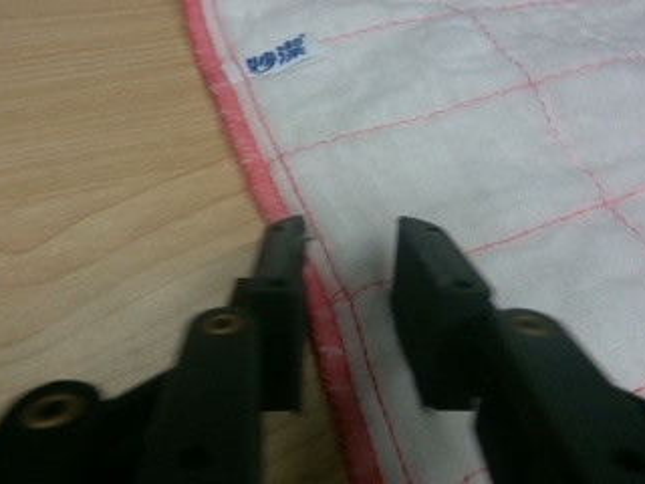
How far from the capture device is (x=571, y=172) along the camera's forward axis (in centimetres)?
13.7

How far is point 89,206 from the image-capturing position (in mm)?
120

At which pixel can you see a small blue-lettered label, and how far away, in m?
(277, 55), 0.155 m

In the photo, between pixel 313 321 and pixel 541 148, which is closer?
pixel 313 321

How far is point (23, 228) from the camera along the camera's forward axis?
0.378 ft

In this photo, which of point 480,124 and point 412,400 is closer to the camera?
point 412,400

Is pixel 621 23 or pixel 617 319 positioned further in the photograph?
pixel 621 23

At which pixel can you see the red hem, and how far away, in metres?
[327,333], 0.104 metres

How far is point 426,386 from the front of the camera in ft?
0.261

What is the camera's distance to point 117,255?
0.113 m

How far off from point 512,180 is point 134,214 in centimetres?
11.1

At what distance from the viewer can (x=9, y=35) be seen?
0.502 ft

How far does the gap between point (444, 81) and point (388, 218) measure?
2.45 inches

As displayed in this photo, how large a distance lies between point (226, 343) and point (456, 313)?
0.038m

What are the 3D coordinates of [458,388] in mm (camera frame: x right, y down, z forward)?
(24, 25, 77)

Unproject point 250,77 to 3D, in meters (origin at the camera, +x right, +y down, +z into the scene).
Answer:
(-0.024, -0.056, 0.149)

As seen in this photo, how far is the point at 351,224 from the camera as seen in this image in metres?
0.122

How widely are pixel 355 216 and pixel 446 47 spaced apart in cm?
8.4

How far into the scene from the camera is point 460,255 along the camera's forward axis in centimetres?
8.3
